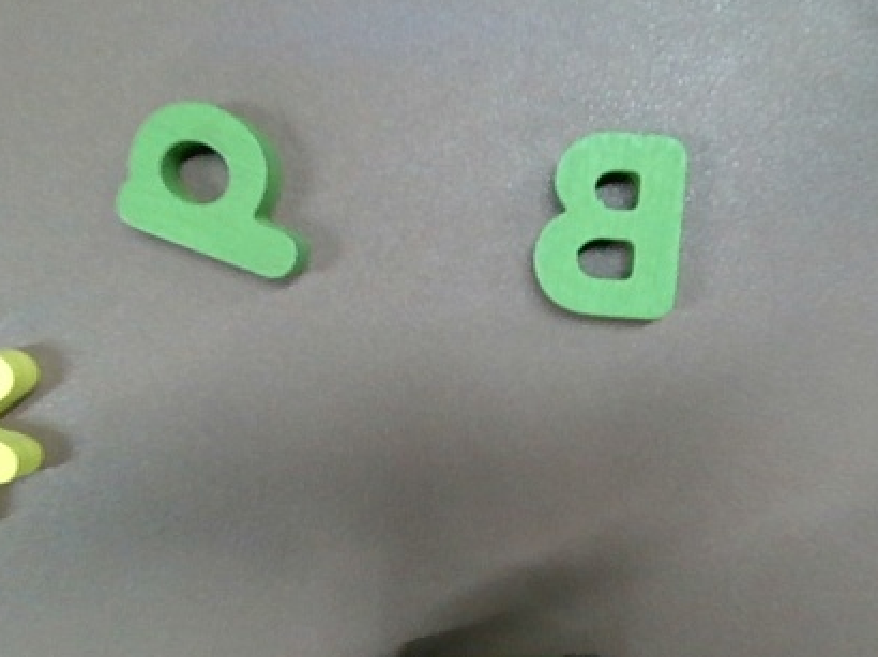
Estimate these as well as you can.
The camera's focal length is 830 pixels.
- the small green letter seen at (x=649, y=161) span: 3.0 cm.
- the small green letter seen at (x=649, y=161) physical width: 2.1 cm.
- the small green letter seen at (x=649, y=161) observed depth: 13.8 cm.
